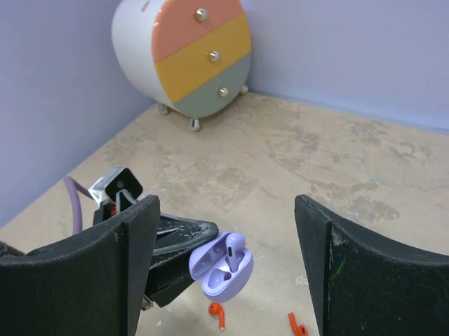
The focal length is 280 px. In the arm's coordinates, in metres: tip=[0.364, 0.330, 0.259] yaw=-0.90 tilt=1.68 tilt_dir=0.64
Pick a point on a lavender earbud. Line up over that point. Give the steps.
Lavender earbud: at (236, 241)
Going straight down, the gripper lands at: (278, 328)
Offset right in the image ≈ -0.011 m
Offset up in the image ≈ 0.019 m
Image right, in the arm's axes = (cos(yaw), sin(yaw)) = (cos(-0.90), sin(-0.90)) = (0.622, -0.783)
Image up, in the arm's axes = (-sin(yaw), cos(yaw)) = (0.783, 0.622)
Move = offset right * image right + offset up * image up = -0.011 * (0.622, -0.783) + 0.019 * (0.783, 0.622) = (0.008, 0.020) m
Target = tip + move = (0.364, 0.330) + (0.008, 0.020) = (0.372, 0.350) m
Distance to move = sqrt(0.008^2 + 0.020^2) = 0.022 m
Lined up to begin with (within 0.02 m)? 0.022 >= 0.02, so no
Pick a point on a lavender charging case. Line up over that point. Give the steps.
Lavender charging case: at (222, 283)
Going straight down, the gripper lands at: (278, 328)
Offset right in the image ≈ -0.026 m
Offset up in the image ≈ -0.007 m, after correcting for the viewing angle (in raw pixels, the point is above the landing spot)
Image right, in the arm's axes = (cos(yaw), sin(yaw)) = (cos(-0.90), sin(-0.90)) = (0.622, -0.783)
Image up, in the arm's axes = (-sin(yaw), cos(yaw)) = (0.783, 0.622)
Move = offset right * image right + offset up * image up = -0.026 * (0.622, -0.783) + (-0.007) * (0.783, 0.622) = (-0.022, 0.016) m
Target = tip + move = (0.364, 0.330) + (-0.022, 0.016) = (0.342, 0.346) m
Distance to move = sqrt((-0.022)^2 + 0.016^2) = 0.027 m
Lined up to begin with (within 0.02 m)? 0.027 >= 0.02, so no
